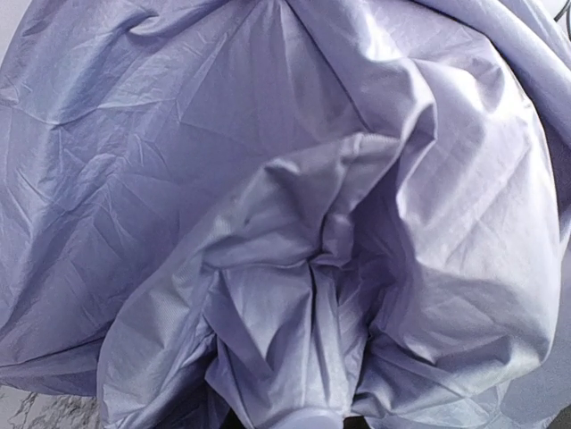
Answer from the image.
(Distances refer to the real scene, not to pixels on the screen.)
Query: Between the spot at pixel [207, 13] and the spot at pixel [65, 87], how far is it? Tell me briefly.
Result: Somewhere around 8.4 centimeters.
Query: In this picture, how far from the camera is the spot at pixel [184, 37]? Answer in a sentence.
Result: It's roughly 12.7 centimeters from the lens.
Query: How far does the camera sit from the spot at pixel [207, 13]? Answer in a sentence.
Result: It's 12.6 centimeters away.
